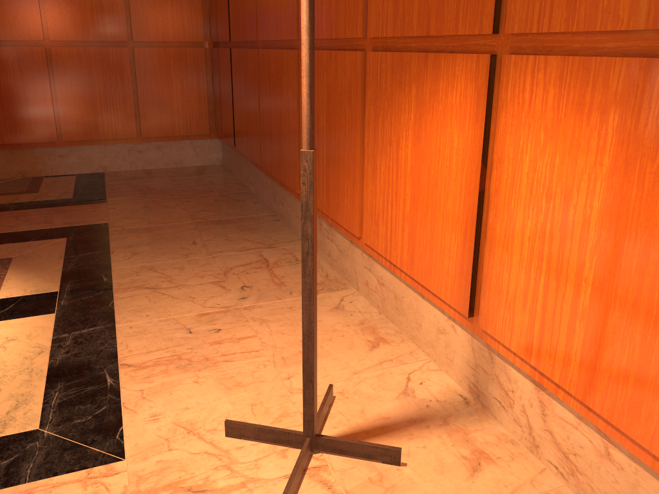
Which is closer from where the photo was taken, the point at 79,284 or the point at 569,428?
the point at 569,428

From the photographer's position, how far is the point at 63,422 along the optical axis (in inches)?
66.1

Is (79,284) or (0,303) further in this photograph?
(79,284)

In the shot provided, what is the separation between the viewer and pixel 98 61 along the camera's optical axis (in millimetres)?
4687

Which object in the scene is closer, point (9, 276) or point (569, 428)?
point (569, 428)

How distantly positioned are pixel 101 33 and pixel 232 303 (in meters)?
3.22

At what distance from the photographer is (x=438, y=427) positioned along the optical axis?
166cm

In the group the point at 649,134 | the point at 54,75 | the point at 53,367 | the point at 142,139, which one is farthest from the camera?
the point at 142,139

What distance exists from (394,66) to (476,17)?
47 cm

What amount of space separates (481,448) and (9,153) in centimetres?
451

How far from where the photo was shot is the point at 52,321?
90.2 inches

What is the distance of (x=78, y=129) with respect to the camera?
4.77m

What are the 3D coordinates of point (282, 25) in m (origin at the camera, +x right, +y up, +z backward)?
(-0.25, 1.06, -3.05)

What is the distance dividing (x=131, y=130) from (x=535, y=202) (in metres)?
4.26

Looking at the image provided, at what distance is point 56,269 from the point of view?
111 inches

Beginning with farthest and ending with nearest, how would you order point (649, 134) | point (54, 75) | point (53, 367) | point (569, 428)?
1. point (54, 75)
2. point (53, 367)
3. point (569, 428)
4. point (649, 134)

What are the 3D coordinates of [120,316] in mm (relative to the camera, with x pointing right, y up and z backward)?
(-856, -379, -2331)

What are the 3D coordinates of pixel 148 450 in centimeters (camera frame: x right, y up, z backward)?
(-50, -62, -156)

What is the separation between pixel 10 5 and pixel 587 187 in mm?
4619

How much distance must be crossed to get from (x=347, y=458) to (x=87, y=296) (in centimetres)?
152

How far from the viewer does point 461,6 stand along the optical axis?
5.12 ft

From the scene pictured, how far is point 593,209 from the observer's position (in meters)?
1.21

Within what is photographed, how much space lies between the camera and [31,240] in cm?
324
